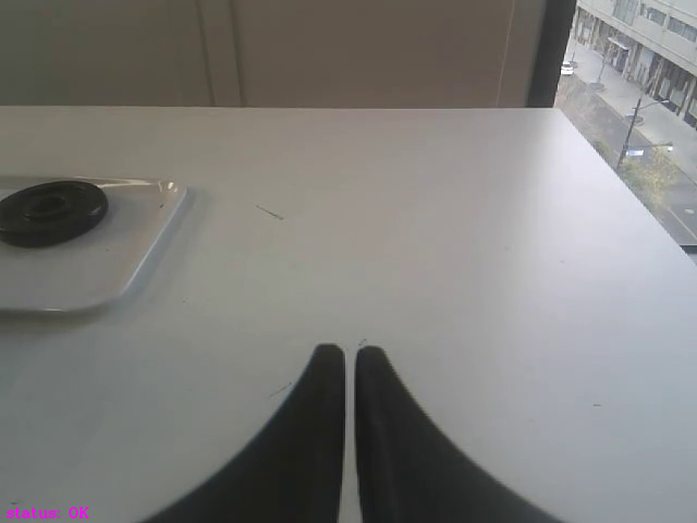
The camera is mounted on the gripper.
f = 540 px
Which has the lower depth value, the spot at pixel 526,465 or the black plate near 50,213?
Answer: The spot at pixel 526,465
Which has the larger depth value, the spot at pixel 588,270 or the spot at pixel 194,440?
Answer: The spot at pixel 588,270
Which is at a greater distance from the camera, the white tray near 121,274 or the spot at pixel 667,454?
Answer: The white tray near 121,274
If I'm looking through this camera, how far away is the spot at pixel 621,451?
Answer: 10.9 inches
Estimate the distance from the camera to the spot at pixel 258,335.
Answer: 13.8 inches
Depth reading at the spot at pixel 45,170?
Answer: 22.3 inches
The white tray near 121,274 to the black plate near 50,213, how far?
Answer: 4.1 inches
